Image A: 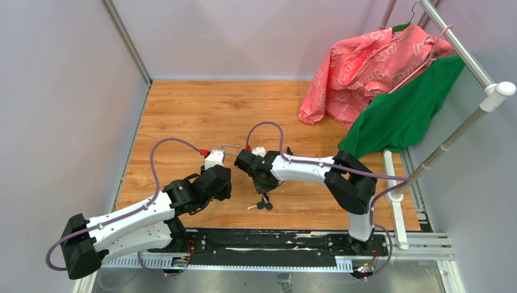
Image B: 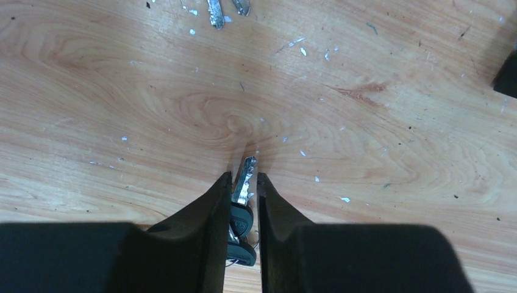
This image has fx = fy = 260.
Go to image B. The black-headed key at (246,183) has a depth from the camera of 15.2 cm.
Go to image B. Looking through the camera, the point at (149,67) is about 11.7 cm away.
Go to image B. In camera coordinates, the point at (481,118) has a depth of 13.7 cm.
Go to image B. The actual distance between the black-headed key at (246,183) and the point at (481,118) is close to 13.1 cm.
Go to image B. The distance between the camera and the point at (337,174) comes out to 15.3 cm.
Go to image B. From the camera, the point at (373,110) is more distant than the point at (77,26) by 2.5 cm.
